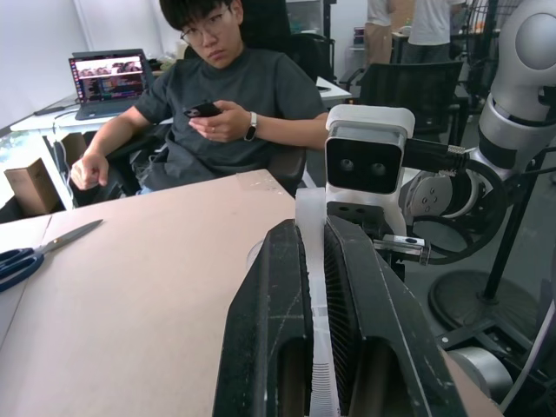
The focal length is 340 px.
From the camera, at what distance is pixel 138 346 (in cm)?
33.2

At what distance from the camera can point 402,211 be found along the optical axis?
295 millimetres

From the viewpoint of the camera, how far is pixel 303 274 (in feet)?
0.230

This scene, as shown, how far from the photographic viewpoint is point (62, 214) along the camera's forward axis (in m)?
0.581

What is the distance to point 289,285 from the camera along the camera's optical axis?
2.59 inches

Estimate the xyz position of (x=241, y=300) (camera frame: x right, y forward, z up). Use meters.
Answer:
(-0.007, 0.067, -0.018)

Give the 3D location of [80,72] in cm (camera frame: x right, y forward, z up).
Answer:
(-79.3, 135.6, 55.0)

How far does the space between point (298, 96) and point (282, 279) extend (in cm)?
94.7

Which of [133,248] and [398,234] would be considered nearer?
[398,234]

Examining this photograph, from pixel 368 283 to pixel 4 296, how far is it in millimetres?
496

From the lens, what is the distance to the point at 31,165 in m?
1.320

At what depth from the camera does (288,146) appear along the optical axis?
3.058ft

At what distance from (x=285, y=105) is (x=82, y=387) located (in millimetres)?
827

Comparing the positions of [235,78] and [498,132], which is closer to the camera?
[498,132]

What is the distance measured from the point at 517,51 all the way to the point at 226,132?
667mm

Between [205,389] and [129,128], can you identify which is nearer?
[205,389]

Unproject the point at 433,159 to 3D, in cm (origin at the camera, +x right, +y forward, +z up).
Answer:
(9.4, 20.9, 3.1)

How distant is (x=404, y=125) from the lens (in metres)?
0.191

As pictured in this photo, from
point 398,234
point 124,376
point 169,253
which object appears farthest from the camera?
point 169,253

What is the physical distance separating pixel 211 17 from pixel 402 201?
31.89 inches

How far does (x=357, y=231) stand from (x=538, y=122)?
256 mm

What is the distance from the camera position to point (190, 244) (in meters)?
0.480

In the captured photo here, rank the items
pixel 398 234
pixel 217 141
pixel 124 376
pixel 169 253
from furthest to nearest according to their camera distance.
1. pixel 217 141
2. pixel 169 253
3. pixel 124 376
4. pixel 398 234
